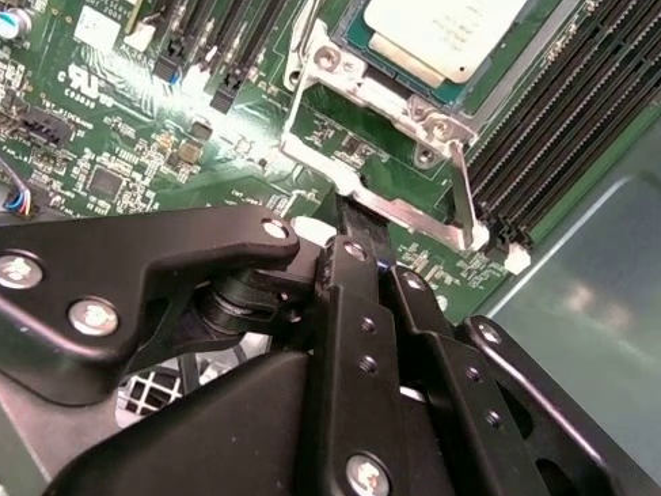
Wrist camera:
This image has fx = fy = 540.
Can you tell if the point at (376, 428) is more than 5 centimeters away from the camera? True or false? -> true
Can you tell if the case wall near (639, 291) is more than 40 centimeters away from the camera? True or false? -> false
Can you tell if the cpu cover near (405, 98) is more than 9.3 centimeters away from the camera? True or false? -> true
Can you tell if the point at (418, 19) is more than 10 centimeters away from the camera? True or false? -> true
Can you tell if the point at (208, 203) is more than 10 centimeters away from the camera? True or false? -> true
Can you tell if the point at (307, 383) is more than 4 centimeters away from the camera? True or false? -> true
